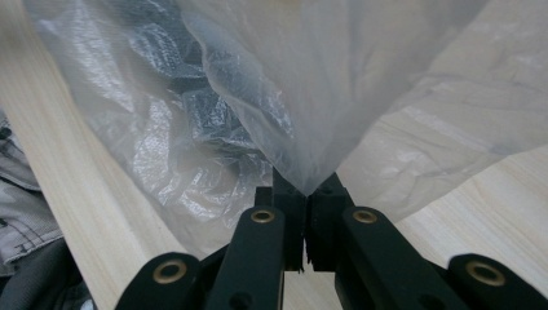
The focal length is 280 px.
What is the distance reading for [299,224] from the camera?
3.12 inches

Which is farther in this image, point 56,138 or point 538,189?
point 56,138

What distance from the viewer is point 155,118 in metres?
0.181

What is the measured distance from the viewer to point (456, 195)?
0.619 ft

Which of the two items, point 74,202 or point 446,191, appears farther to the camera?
point 74,202

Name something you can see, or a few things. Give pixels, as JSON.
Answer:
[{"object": "bag", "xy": [361, 83]}]

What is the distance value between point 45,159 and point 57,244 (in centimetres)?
7.0

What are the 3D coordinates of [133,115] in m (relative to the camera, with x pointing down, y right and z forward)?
(-0.025, -0.091, 0.182)

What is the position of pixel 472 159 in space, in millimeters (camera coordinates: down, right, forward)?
(3, 130, 182)

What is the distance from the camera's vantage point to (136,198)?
0.684 ft

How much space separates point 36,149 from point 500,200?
0.354m

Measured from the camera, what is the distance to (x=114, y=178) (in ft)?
0.710

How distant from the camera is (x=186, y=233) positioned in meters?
0.172

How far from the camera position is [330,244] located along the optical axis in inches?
3.01

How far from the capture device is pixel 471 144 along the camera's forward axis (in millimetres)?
182

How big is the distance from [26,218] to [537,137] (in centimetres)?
38.5

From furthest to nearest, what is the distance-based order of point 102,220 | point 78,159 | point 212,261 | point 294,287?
point 78,159, point 102,220, point 294,287, point 212,261

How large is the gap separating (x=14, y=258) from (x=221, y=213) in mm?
180
